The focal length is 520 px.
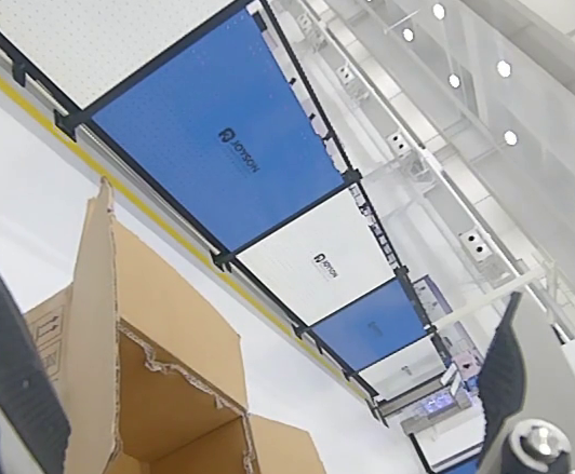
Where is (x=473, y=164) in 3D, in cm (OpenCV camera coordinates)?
(353.0, -136.2, 1011.0)

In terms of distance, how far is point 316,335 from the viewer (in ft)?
15.392

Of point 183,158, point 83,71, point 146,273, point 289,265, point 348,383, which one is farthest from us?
point 348,383

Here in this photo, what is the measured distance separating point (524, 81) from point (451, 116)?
5.255ft

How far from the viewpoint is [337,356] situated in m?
5.116

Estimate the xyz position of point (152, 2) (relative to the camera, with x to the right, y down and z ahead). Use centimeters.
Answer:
(-57.9, -100.9, 223.7)

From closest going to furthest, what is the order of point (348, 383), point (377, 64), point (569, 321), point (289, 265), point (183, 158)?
1. point (183, 158)
2. point (289, 265)
3. point (348, 383)
4. point (569, 321)
5. point (377, 64)

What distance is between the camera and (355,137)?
958.5 cm

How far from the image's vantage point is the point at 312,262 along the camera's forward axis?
394.1 centimetres

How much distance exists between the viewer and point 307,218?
3558mm

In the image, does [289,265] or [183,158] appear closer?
[183,158]

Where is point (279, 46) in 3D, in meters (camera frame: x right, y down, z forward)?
(-0.041, -0.936, 2.604)

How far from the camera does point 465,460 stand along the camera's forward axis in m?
6.756

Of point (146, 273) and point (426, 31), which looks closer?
point (146, 273)

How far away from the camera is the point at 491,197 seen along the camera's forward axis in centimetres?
984.5

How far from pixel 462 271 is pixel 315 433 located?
20.367 ft

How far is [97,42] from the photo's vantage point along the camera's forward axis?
227.4 centimetres

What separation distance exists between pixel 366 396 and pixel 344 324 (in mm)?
1573

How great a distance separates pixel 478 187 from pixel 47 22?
8.897 m

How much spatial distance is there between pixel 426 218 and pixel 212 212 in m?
6.941

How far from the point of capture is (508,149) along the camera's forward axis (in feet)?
32.648

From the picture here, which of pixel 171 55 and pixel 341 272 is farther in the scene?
pixel 341 272

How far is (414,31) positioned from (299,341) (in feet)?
27.391
